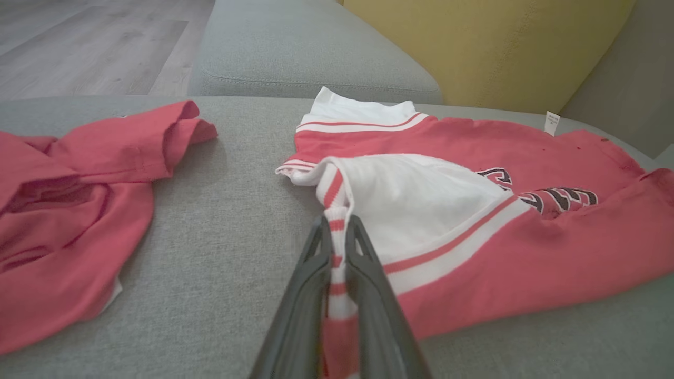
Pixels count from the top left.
Point x=128, y=79 is further than point x=535, y=358 by how much (inches)?
35.9

What's the range from the camera to the mustard-yellow cushion seen at x=484, y=47 (inches)?
21.3

Which is closest to the camera between point x=613, y=62 and point x=389, y=190?
point x=389, y=190

